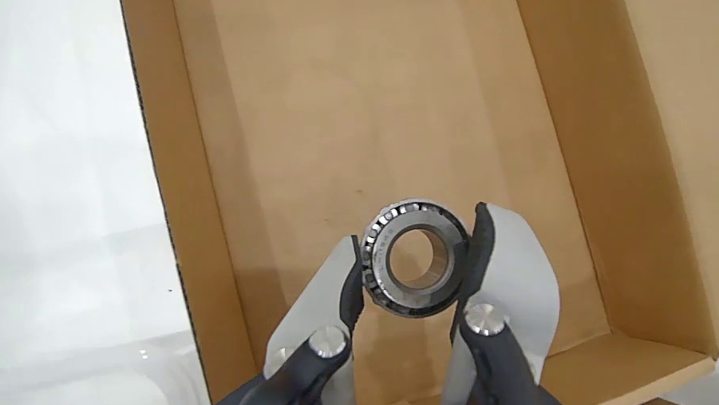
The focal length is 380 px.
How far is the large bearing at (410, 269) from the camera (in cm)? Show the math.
Real span ~ 3.9 cm
Edges: (401, 314), (424, 200)
Span in the image = sqrt((424 - 401)**2 + (314 - 200)**2) = 116 px
Depth = focal length * real span / span in the image = 380 * 3.9 / 116 = 12.8 cm
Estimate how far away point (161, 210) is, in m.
0.208
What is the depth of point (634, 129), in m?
0.175
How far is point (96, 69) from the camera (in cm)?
21.0
